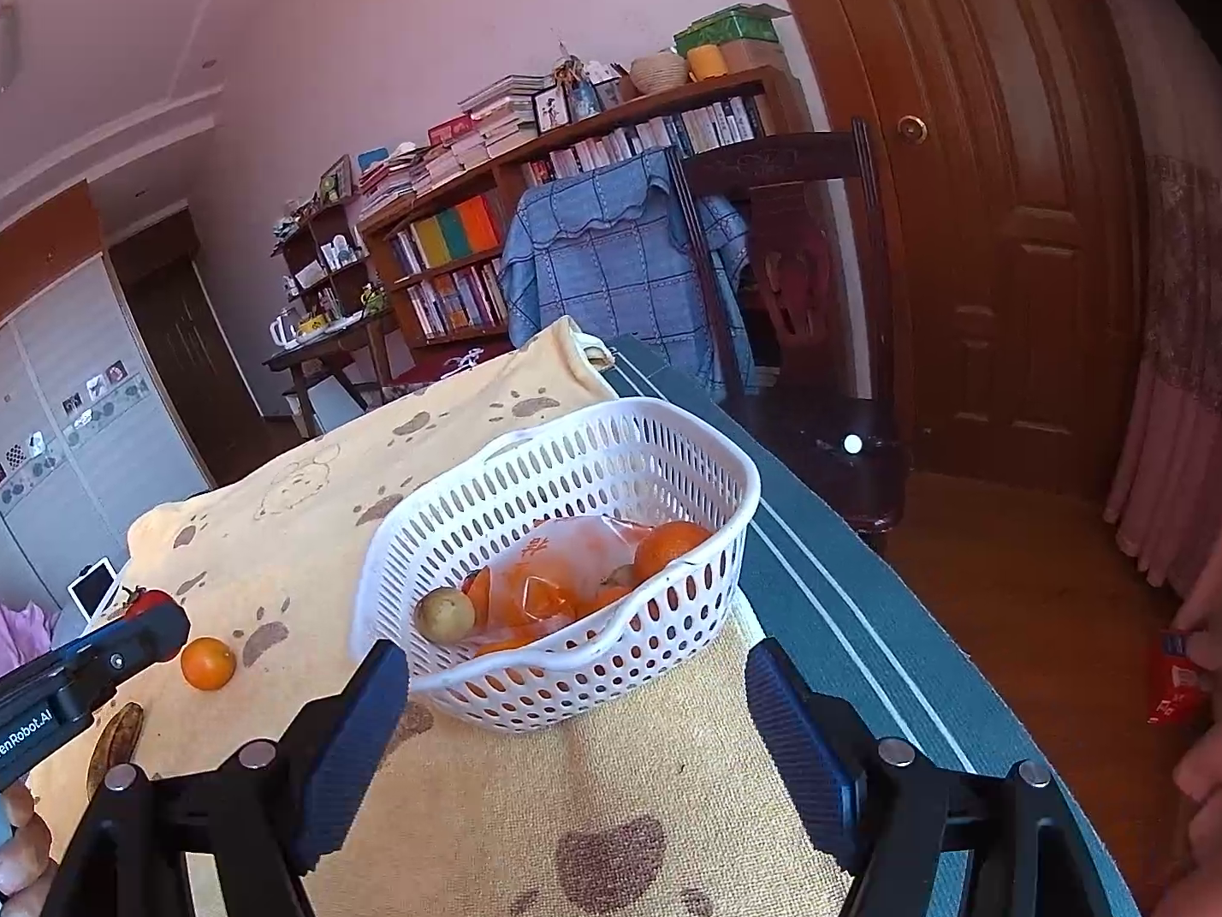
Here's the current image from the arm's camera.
Query: Depth reading at the small orange at <209, 665>?
a: 29 centimetres b: 16 centimetres c: 9 centimetres
Result: a: 29 centimetres
Query: How far are the small round brown fruit at <447, 615> and the white perforated basket at <642, 461> from each other?
a: 22 centimetres b: 13 centimetres
Result: b: 13 centimetres
Query: Any idea how wide the small round brown fruit at <447, 615> is? (in centimetres) No need to be exact.
Result: 3 centimetres
